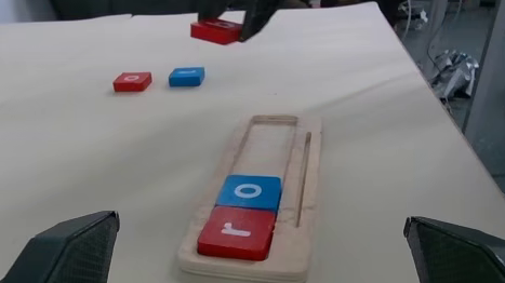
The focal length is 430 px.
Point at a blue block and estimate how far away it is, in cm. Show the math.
Location: (258, 192)
Endpoints: (222, 188), (280, 195)
Size in the image = sqrt((280 - 222)**2 + (195 - 188)**2) = 58 px
Physical size ~ 3.2 cm
Depth = focal length * physical size / size in the image = 430 * 3.2 / 58 = 23.7 cm
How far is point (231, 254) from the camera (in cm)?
19.4
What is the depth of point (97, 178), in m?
0.273
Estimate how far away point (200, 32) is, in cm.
33.6
